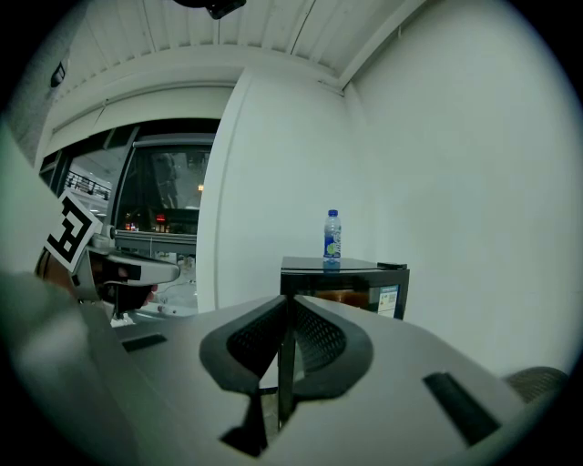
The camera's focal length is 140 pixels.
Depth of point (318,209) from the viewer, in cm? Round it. Point (318,209) sits about 80 centimeters away.
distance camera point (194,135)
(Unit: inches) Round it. About 33 inches from the camera.
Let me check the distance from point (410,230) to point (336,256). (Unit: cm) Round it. They're about 50 centimeters apart.
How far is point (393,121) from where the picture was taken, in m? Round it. It's 0.66 meters away.
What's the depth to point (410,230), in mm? Estimated at 619 millimeters.
